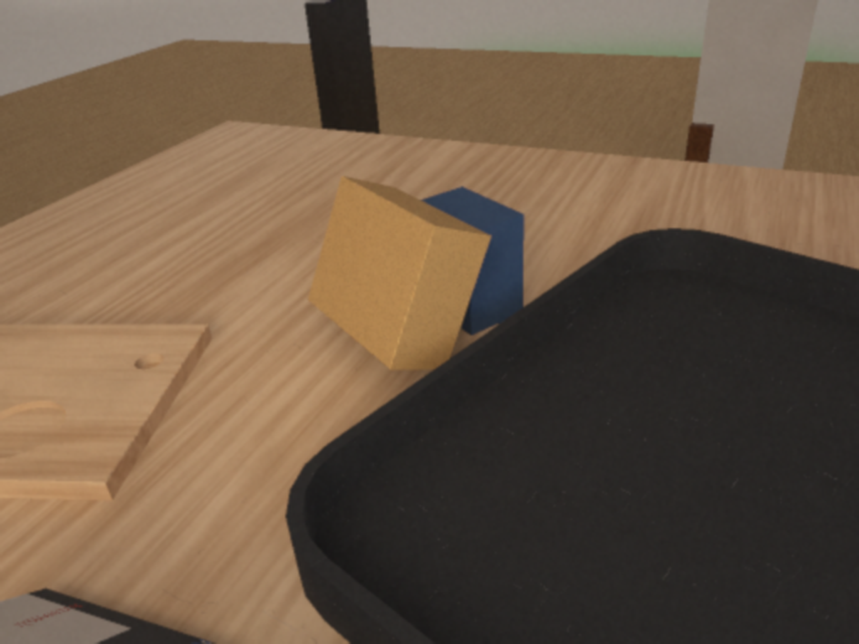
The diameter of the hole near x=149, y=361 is 1.4 centimetres.
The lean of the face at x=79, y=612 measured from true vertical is 52 deg.
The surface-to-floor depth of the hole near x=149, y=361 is 0.6 centimetres.
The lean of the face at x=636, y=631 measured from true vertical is 90 deg.
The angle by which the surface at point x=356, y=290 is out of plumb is 26 deg.
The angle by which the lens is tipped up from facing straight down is 58 deg.
